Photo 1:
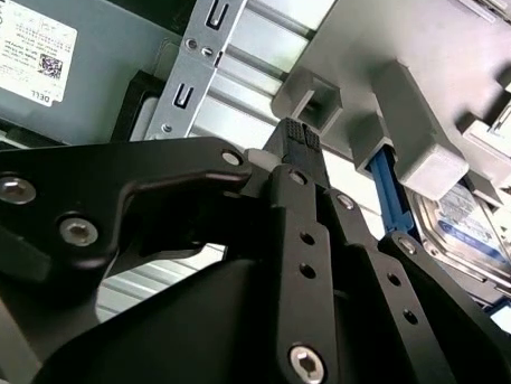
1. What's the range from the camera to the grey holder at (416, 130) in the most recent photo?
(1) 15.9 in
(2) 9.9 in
2
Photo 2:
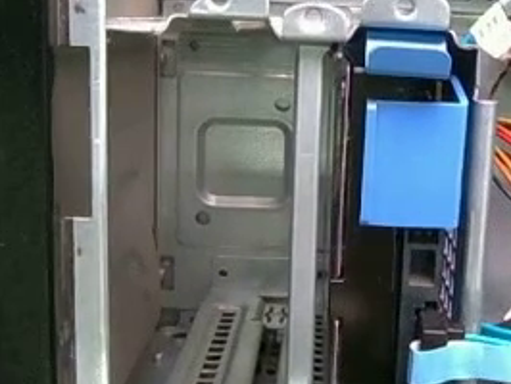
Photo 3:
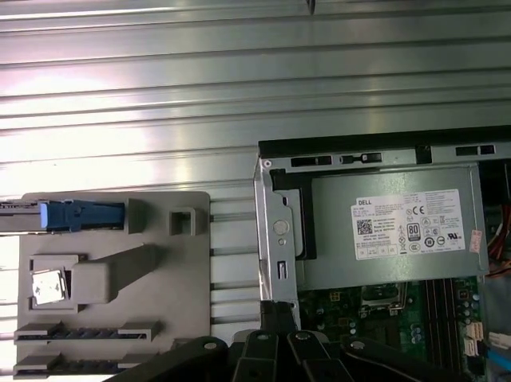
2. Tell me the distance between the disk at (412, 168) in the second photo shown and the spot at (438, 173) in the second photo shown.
0.2 in
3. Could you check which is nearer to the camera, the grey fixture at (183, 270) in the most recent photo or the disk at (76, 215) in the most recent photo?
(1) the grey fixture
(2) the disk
2
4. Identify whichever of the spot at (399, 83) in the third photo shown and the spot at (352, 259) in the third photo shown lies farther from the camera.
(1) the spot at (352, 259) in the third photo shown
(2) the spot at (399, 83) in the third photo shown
2
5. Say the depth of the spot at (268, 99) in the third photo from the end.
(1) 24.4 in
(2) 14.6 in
2
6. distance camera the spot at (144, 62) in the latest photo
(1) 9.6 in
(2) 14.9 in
2
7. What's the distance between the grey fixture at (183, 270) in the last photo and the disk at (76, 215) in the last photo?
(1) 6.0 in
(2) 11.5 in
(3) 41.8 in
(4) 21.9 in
1
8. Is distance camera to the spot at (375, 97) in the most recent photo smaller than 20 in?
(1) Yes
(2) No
1
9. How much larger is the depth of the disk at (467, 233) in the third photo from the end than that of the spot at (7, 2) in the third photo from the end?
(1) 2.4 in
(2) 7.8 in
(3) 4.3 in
3
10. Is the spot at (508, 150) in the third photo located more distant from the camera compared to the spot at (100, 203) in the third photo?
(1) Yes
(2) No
2
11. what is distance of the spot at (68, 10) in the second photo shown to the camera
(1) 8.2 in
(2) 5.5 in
2
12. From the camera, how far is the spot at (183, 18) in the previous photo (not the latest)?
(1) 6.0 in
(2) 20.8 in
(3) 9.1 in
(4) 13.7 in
1
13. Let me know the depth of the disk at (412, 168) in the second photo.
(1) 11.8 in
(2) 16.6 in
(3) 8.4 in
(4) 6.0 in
4
